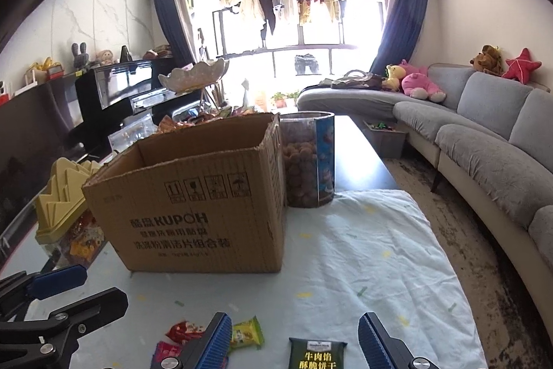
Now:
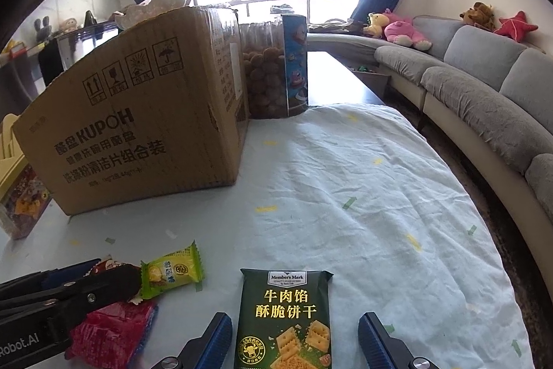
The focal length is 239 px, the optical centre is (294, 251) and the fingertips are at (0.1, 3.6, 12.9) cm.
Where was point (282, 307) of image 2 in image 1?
[316, 363]
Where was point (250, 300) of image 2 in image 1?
[295, 358]
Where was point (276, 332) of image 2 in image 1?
out of view
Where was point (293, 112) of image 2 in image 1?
[322, 202]
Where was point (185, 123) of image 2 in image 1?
[248, 231]
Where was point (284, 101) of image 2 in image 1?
[316, 193]
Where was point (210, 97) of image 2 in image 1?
[269, 216]
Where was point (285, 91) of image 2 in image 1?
[316, 186]
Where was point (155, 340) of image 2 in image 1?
out of view
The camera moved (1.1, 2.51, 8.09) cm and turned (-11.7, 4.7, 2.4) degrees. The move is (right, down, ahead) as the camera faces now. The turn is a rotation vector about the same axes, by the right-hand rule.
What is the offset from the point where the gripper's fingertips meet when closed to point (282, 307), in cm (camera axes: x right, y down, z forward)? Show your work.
In image 1: (316, 363)
Lens distortion: too large to triangulate
Depth ≈ 11.7 cm
Right of the camera = (x − centre x) × depth ÷ focal length = (282 − 294) × 11.7 ÷ 239 = -0.6 cm
Down from the camera = (y − centre y) × depth ÷ focal length = (307 − 251) × 11.7 ÷ 239 = 2.7 cm
Offset = (right, down, depth) − fingertips = (-0.6, 2.7, 11.7) − (0.1, 3.6, 12.9) = (-0.7, -0.9, -1.2) cm
Would closing now pinch that exact spot? maybe
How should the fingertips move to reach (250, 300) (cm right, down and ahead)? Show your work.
In image 1: (295, 358)
Lens distortion: too large to triangulate
Depth ≈ 12.0 cm
Right of the camera = (x − centre x) × depth ÷ focal length = (250 − 294) × 12.0 ÷ 239 = -2.2 cm
Down from the camera = (y − centre y) × depth ÷ focal length = (300 − 251) × 12.0 ÷ 239 = 2.5 cm
Offset = (right, down, depth) − fingertips = (-2.2, 2.5, 12.0) − (0.1, 3.6, 12.9) = (-2.3, -1.1, -0.9) cm
Would closing now pinch that exact spot? maybe
